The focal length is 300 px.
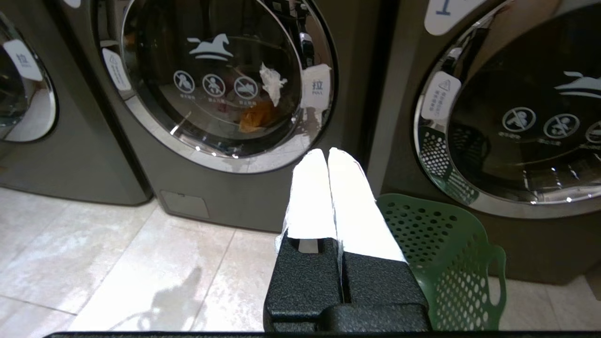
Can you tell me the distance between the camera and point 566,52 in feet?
1.60

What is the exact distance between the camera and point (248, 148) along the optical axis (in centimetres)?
79.7

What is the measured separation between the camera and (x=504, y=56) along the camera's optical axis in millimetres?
508

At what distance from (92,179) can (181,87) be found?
58.2 centimetres

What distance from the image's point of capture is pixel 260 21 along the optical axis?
1.898ft

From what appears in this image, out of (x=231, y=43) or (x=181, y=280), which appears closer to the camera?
(x=231, y=43)

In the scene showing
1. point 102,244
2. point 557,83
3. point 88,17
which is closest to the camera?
point 557,83

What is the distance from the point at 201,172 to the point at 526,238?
0.89 m

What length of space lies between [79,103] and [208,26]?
48.6 cm

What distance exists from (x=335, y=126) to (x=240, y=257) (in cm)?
54.2

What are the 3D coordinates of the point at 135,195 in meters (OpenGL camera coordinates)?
(-0.590, -0.090, -1.083)

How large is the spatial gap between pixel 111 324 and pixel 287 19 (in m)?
0.90

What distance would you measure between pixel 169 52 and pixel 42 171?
2.491 ft

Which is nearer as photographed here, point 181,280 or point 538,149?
point 538,149

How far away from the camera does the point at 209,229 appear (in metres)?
1.06

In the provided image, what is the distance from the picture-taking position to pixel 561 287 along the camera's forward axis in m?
0.90

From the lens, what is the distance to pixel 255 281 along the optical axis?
0.92 m

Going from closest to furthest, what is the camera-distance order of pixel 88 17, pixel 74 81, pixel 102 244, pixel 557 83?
pixel 557 83 < pixel 88 17 < pixel 74 81 < pixel 102 244

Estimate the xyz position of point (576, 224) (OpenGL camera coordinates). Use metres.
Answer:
(0.655, -0.130, -0.719)

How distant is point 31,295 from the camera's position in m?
0.89

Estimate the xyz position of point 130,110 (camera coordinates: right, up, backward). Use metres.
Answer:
(-0.434, 0.151, -0.771)

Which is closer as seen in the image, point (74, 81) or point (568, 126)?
point (568, 126)

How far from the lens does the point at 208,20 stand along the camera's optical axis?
1.956 ft
